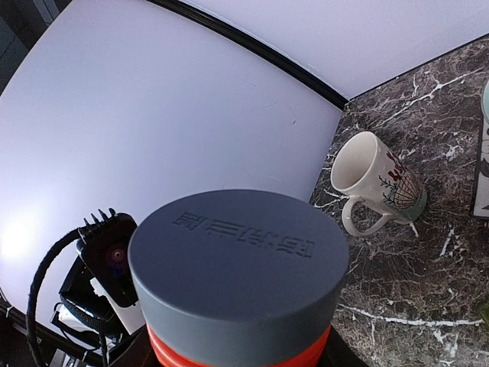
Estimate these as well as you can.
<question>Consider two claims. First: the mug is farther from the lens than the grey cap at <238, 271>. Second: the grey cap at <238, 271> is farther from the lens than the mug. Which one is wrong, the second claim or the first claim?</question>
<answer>the second claim</answer>
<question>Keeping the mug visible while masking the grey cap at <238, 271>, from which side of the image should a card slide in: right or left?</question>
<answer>left</answer>
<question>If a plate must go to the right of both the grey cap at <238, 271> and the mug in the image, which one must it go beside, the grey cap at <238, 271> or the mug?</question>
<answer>the mug</answer>
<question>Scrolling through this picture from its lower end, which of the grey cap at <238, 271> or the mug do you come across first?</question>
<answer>the grey cap</answer>
